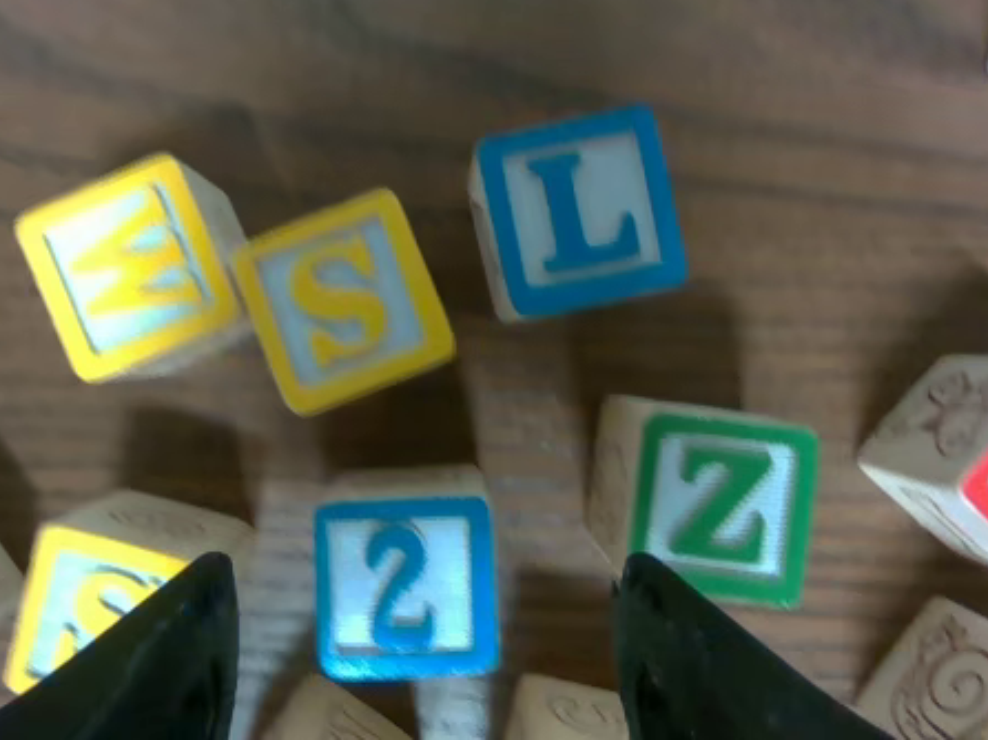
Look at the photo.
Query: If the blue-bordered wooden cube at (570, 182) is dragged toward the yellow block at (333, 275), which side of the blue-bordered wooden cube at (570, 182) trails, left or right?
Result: right
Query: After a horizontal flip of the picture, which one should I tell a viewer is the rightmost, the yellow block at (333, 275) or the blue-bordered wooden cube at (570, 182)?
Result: the yellow block
